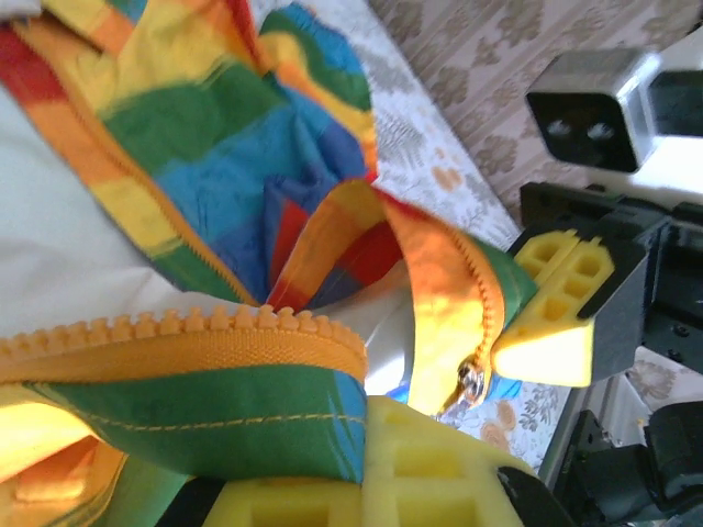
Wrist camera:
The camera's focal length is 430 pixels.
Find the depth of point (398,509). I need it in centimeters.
I'd estimate 5.6 centimeters.
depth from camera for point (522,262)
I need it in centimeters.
Estimated at 18.6 centimeters.
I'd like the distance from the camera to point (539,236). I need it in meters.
Roughly 0.189 meters.
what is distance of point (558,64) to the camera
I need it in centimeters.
Looks like 16.7 centimeters.
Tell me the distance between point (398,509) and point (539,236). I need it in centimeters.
approx 16.0 centimeters
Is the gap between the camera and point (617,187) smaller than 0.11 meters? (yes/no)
no
